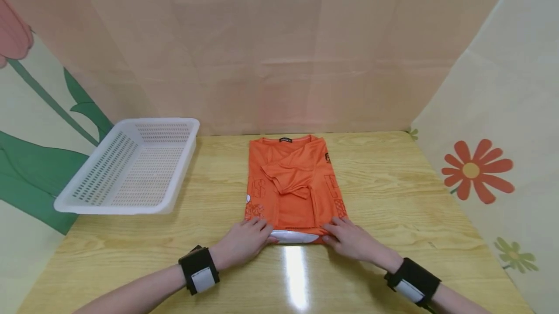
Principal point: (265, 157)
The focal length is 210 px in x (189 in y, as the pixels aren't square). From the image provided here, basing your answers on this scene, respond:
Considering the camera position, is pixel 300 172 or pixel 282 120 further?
pixel 282 120

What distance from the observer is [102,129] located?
0.63 metres

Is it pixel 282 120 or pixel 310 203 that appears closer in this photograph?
pixel 310 203

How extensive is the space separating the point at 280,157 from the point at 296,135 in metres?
0.12

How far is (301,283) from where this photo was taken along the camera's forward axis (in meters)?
2.13

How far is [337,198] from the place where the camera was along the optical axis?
1.793ft

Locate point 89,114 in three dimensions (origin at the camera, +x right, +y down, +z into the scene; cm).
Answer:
(-50.9, -13.8, 59.8)

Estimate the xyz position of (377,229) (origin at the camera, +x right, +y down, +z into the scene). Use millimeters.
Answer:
(262, 189, 492)

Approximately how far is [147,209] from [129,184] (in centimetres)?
21.1

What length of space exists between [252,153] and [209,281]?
1.329 ft

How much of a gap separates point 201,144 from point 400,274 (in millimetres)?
642

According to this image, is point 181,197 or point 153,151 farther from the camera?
point 153,151

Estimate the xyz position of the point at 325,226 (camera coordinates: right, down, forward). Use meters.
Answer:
(0.132, 0.170, 0.461)

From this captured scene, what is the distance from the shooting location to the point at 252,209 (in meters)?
0.54

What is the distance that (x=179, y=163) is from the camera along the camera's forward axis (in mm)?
534

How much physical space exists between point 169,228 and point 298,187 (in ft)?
1.16

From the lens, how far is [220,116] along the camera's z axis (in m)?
0.67

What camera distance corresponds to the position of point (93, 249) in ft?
1.63

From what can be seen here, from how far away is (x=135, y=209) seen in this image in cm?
46.5

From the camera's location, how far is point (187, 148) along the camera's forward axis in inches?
22.48

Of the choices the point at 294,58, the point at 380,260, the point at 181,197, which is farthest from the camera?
the point at 181,197

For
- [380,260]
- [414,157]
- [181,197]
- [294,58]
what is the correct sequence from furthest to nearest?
1. [414,157]
2. [181,197]
3. [294,58]
4. [380,260]

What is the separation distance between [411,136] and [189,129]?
29.67 inches
